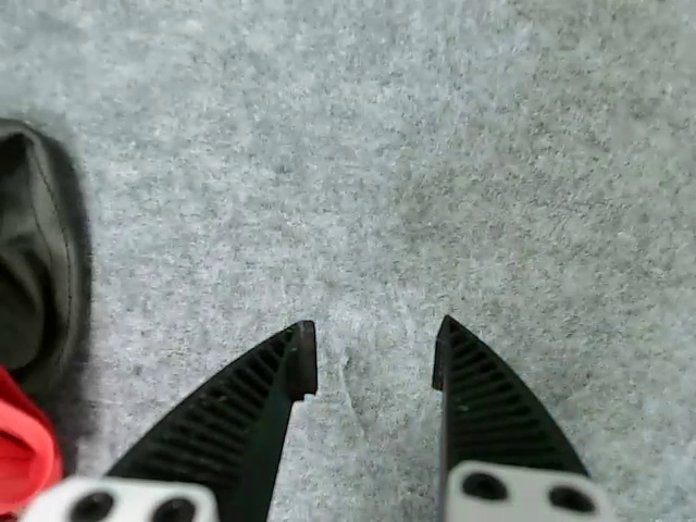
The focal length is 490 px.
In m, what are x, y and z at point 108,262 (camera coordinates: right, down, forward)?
(-0.075, 0.003, 0.164)

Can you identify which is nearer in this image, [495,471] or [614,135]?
[495,471]

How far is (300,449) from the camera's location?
18.0cm

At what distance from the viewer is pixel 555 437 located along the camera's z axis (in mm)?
86

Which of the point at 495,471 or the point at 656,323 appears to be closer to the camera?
the point at 495,471

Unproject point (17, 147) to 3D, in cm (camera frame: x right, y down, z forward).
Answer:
(-9.8, -3.3, 15.4)

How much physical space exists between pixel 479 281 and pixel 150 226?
11.0 centimetres

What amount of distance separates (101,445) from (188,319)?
0.195 ft

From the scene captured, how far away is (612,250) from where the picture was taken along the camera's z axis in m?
0.165

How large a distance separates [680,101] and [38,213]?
0.206 m

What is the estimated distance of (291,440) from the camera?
180 mm

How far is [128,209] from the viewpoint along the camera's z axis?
0.161 metres

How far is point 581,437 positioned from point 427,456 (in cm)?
5.6

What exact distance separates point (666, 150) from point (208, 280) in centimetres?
15.4

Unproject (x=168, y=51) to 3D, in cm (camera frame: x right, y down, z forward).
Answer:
(-5.1, -6.1, 15.0)

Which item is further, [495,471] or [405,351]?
[405,351]

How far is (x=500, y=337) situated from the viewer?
0.172 meters

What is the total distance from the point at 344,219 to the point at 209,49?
0.216 feet

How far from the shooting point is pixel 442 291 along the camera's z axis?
168mm

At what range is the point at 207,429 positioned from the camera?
0.294 ft

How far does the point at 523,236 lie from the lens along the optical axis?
0.539 feet
